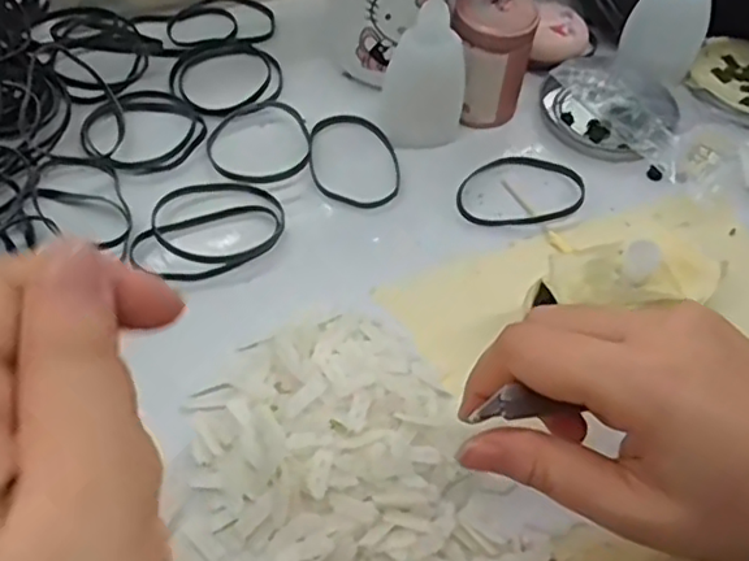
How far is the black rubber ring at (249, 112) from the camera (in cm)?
40.3
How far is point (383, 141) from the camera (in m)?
0.404
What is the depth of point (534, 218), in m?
0.394
